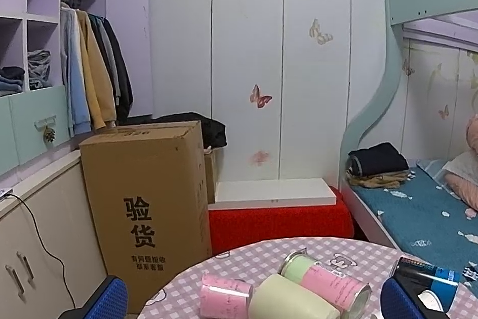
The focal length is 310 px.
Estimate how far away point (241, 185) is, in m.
1.81
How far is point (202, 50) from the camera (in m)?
1.58
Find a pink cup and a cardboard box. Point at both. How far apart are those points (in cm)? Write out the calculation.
Pink cup: at (224, 298), depth: about 40.6 cm
Cardboard box: at (145, 175), depth: about 108.4 cm
Offset across the image: about 40.6 cm
Depth offset = 108.4 - 40.6 = 67.8 cm
Distance = sqrt(offset across the image^2 + depth offset^2) = sqrt(40.6^2 + 67.8^2) = 79.0 cm
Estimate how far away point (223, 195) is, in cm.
166.5
